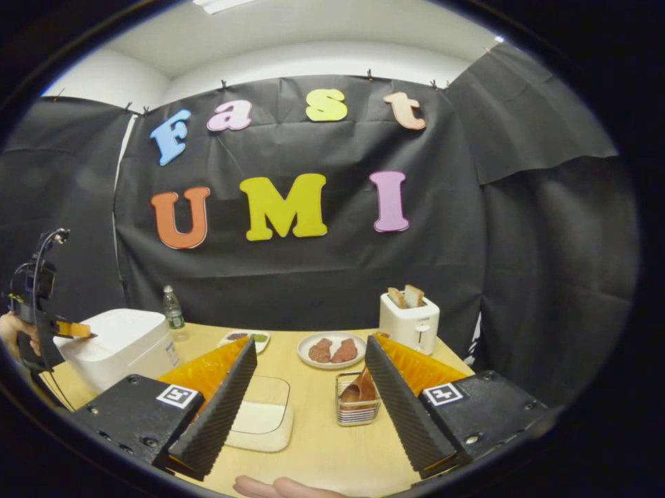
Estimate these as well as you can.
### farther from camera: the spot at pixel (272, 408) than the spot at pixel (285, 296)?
nope

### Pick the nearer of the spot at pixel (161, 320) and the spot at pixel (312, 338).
the spot at pixel (161, 320)

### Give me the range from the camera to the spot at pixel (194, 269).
about 84.6 centimetres

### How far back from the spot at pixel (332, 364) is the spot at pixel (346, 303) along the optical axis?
about 44.4 centimetres

